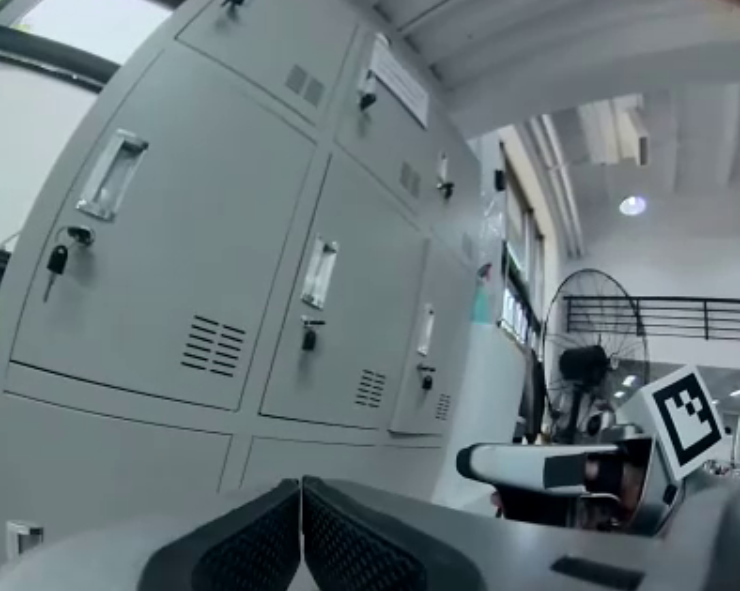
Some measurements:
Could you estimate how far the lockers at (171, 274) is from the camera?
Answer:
25.7 cm
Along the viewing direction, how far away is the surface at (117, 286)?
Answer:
21.2 cm
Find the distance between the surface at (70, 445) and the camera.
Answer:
15.1 cm
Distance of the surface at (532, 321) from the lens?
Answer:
479.2 cm
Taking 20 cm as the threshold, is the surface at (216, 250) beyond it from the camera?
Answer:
yes
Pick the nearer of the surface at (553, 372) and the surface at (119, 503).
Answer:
the surface at (119, 503)
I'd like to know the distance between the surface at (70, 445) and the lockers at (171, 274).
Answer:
21.4 cm
